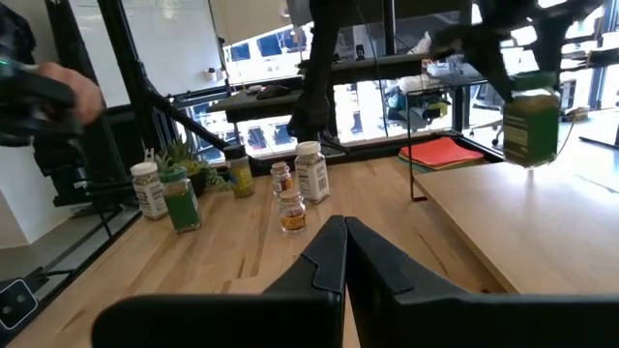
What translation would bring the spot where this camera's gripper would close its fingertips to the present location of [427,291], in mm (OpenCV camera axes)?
(10, 3, -51)

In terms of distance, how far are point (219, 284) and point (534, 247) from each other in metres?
0.353

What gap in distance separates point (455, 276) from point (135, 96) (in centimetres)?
70.4

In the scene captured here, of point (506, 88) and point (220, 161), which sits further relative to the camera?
point (220, 161)

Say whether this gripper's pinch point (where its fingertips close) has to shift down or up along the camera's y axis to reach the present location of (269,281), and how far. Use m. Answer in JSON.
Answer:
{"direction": "down", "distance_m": 0.109}

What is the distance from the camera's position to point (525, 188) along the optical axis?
1.378 feet

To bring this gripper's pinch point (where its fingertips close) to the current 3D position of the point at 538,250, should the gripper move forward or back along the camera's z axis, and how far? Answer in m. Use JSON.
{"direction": "forward", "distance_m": 0.191}

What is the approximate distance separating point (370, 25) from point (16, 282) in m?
0.873

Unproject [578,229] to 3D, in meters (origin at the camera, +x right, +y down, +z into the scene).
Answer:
(0.271, 0.054, 0.321)

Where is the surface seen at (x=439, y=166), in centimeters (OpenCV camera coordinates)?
(25.1, -2.2, 63.9)

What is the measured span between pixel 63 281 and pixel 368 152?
625mm

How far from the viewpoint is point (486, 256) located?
30.7 cm

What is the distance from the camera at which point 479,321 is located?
0.116 ft

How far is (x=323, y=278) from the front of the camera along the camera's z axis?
0.064 m

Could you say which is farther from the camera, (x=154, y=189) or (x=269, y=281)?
(x=154, y=189)

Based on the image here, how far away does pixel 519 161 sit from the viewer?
381mm

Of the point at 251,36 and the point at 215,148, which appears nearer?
the point at 215,148

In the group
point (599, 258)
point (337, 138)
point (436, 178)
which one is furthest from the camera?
point (337, 138)

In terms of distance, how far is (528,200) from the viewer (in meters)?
0.392

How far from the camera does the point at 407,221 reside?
0.472m

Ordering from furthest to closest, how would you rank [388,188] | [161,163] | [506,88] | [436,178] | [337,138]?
[337,138], [161,163], [388,188], [436,178], [506,88]

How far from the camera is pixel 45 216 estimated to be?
6.855 feet

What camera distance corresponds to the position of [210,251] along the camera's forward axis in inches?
18.53

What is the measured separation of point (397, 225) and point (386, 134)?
42.8 cm

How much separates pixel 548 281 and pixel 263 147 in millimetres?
705

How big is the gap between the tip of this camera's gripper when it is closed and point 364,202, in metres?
0.450

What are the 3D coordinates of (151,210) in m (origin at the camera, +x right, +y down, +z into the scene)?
(-0.316, 0.063, 0.598)
